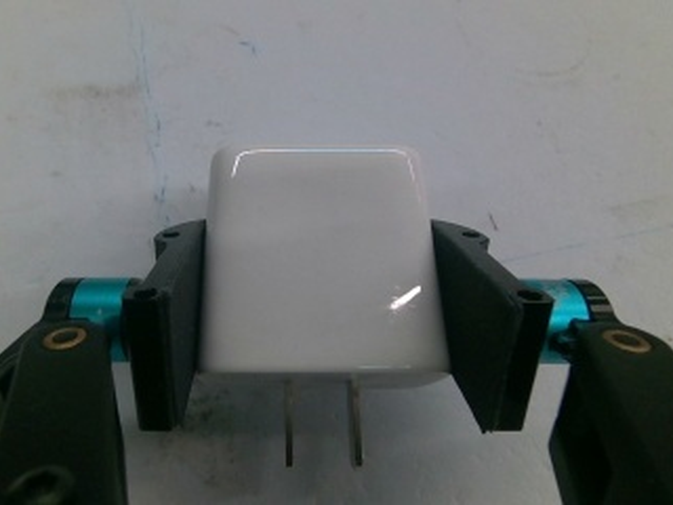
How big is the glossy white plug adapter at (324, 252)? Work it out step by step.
Real size ≈ 4.3 cm
Endpoints: (324, 150), (324, 379)
Size in pixels = 379 - 150 = 229 px
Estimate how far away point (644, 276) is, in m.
0.13
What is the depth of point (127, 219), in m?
0.12
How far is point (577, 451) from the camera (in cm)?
6.5
